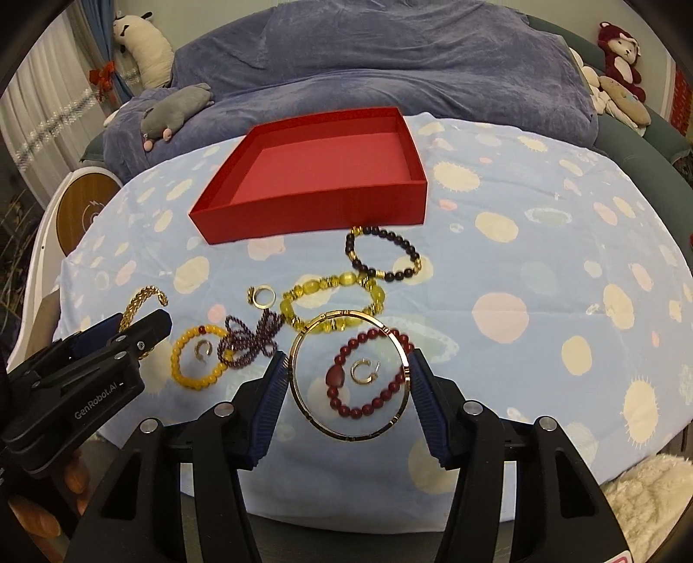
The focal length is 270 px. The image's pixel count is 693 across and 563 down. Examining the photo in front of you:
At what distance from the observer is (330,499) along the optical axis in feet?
0.431

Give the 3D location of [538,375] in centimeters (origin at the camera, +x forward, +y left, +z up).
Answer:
(15.3, -13.9, -6.1)

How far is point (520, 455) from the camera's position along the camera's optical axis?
5.6 centimetres

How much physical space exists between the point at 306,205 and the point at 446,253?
5.26 inches

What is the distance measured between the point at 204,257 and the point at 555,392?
35.6 centimetres

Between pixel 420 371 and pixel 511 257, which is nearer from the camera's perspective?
pixel 420 371

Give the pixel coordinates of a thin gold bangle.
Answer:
(346, 433)

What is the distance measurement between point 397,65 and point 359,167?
1.021 metres

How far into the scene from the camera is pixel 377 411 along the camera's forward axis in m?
0.163

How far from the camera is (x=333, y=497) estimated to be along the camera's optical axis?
0.433 feet

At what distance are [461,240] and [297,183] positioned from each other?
0.213 m

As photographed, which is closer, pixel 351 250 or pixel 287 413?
pixel 287 413

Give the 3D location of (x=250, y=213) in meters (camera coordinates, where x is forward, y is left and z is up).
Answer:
(0.243, 0.095, 0.076)

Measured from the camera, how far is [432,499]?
12.2 cm

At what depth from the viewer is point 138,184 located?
1.609 feet

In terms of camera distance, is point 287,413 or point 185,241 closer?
point 287,413

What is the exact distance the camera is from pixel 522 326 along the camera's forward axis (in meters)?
0.177

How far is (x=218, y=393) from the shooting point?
182 millimetres

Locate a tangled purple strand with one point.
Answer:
(247,342)
